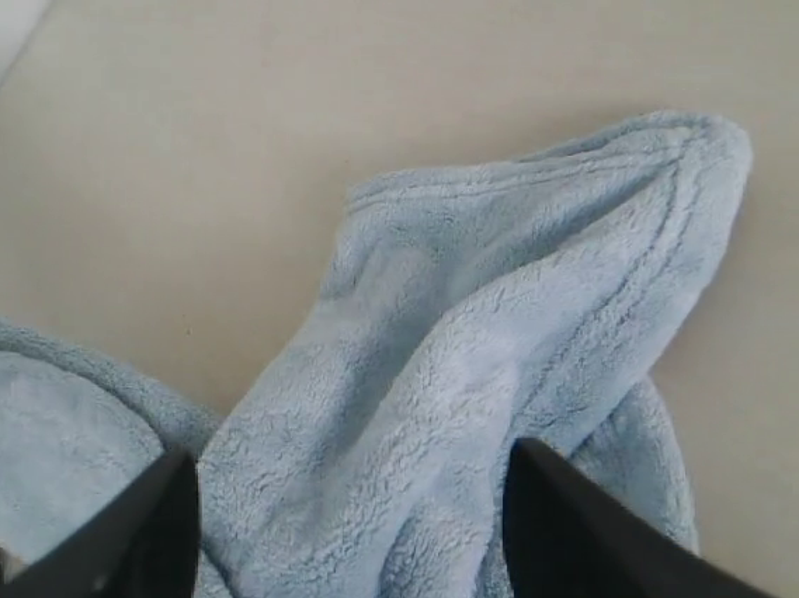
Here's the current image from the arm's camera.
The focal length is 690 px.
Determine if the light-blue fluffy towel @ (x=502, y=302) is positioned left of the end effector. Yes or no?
No.
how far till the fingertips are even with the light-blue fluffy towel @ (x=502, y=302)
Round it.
13 cm.
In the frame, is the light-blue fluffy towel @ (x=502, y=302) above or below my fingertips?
Above.
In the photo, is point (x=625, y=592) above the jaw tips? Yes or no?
No.
